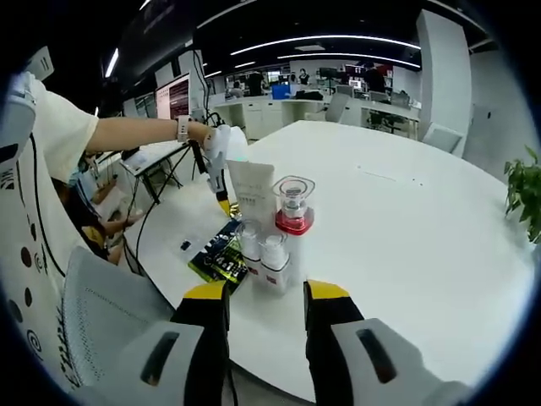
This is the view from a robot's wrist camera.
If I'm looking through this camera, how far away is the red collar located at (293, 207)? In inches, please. I'd say 7.0 inches.
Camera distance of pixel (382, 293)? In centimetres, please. Roughly 21.0 centimetres from the viewpoint.
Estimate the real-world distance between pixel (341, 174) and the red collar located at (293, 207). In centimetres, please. Approximately 38.3 centimetres.
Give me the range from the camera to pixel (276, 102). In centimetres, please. That's 234.8 centimetres.
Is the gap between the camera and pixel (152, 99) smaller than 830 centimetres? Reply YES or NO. YES
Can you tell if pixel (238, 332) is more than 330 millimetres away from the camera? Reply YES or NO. NO
